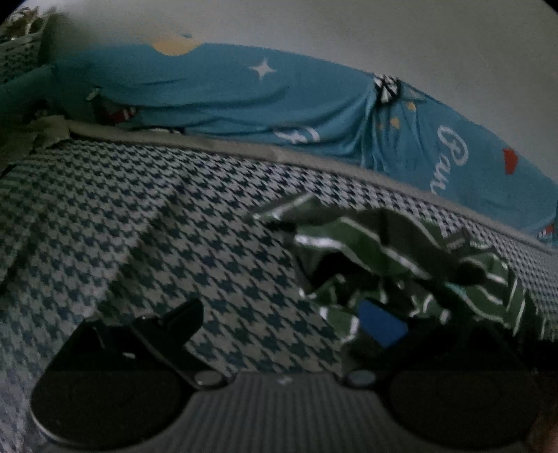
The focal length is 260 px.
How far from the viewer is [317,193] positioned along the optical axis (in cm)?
34.7

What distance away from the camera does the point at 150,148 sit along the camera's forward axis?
36.0 cm

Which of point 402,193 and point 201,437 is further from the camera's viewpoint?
point 402,193

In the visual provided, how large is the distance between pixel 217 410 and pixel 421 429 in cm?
4.4

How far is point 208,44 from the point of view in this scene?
1.142 ft

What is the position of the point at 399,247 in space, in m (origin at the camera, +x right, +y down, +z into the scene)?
(0.106, 0.007, 0.226)

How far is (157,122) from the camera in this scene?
0.386 meters

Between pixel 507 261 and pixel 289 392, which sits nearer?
pixel 289 392

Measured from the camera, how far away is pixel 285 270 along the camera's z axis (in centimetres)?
25.1

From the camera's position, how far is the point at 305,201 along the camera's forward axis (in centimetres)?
28.0

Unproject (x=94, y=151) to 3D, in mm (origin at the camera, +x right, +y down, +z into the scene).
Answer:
(-314, -145, 325)

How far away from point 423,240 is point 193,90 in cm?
40.3

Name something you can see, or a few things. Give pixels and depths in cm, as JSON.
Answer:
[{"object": "bed", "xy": [146, 223], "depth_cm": 24.8}, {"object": "teal sheet", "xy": [244, 94], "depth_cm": 36.7}]

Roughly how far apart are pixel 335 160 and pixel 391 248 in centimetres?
22.5

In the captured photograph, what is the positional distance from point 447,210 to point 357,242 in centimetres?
31.5

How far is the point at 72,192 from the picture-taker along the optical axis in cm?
25.8

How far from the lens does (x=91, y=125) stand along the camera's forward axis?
0.367 meters

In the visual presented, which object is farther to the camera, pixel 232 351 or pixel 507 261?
pixel 507 261
